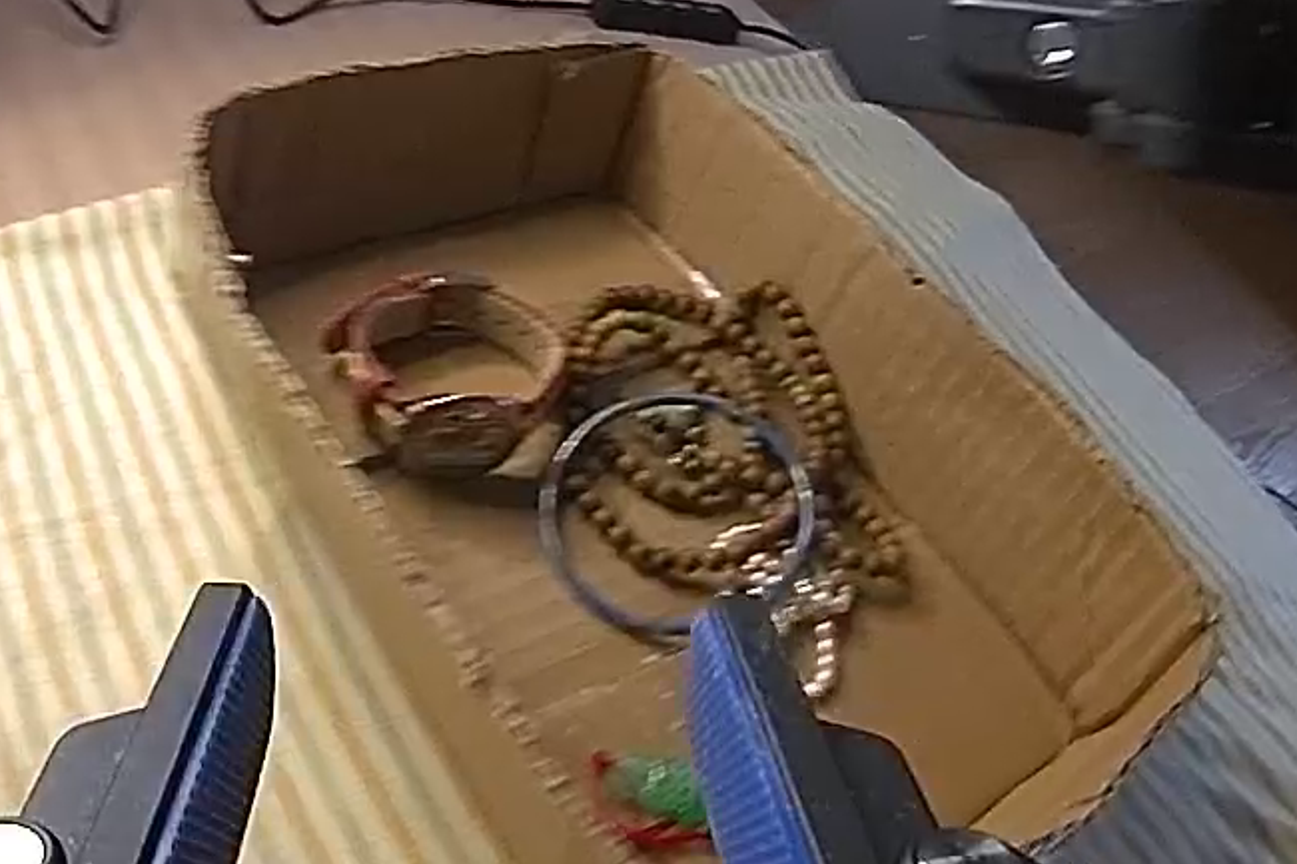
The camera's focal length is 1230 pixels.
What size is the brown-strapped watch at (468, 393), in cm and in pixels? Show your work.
True size ≈ 5.9 cm
Endpoints: (413, 276), (503, 465)
Apparent size = sqrt((503 - 413)^2 + (465 - 276)^2) = 209 px
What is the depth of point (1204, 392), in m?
0.996
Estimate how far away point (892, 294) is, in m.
0.340
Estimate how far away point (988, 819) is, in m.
0.263
